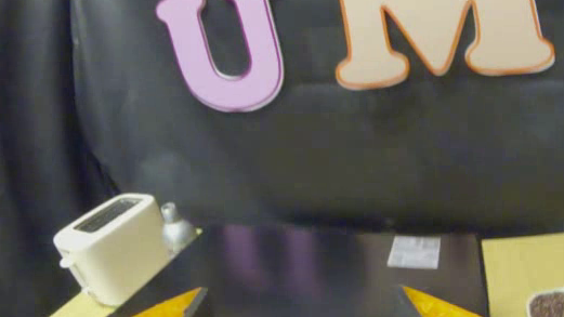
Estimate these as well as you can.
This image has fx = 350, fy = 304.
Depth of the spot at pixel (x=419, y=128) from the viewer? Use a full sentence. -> The spot at pixel (x=419, y=128) is at a depth of 21.3 inches.
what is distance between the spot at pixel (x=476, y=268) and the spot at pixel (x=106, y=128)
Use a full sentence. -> The direct distance between the spot at pixel (x=476, y=268) and the spot at pixel (x=106, y=128) works out to 34.1 inches.
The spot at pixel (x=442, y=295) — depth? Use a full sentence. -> The spot at pixel (x=442, y=295) sits 9.2 inches from the camera.
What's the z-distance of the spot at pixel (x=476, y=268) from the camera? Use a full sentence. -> In this image, the depth of the spot at pixel (x=476, y=268) is roughly 9.9 inches.
